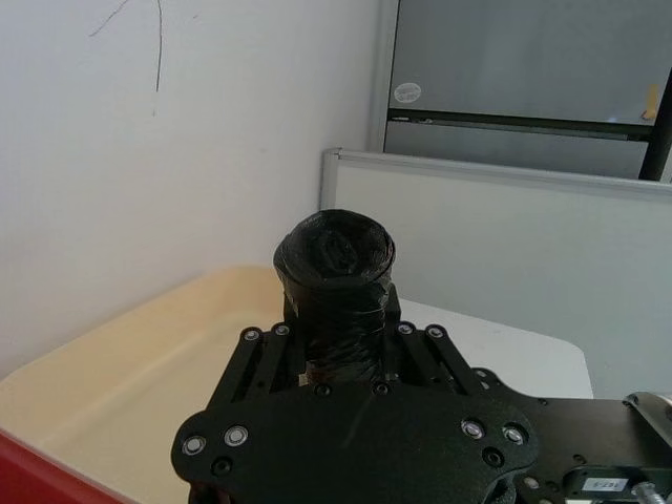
- point [564, 201] distance from viewpoint: 75.2 centimetres.
- point [378, 63] distance to camera: 104.8 centimetres.
- lens-to-point [631, 161] distance: 95.1 centimetres.
- camera-to-point [516, 147] distance: 102.1 centimetres.
